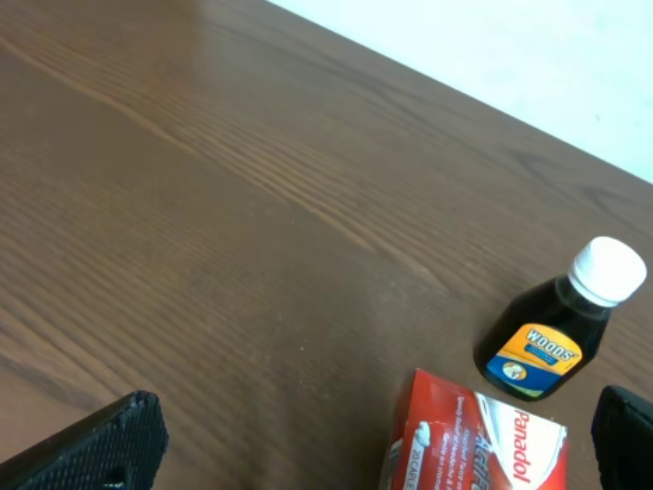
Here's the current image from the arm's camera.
To be horizontally centred in the photo, the bottle would need to move left.
Relative to the white cap @ [608, 272], the gripper is on the left.
Left/right direction to push the red box @ [474, 452] to the white cap @ [608, 272]: right.
Vertical direction of the red box @ [474, 452] from the bottle in the frame: down
Looking at the image, the white cap @ [608, 272] is positioned relative to the bottle in this vertical direction: up.
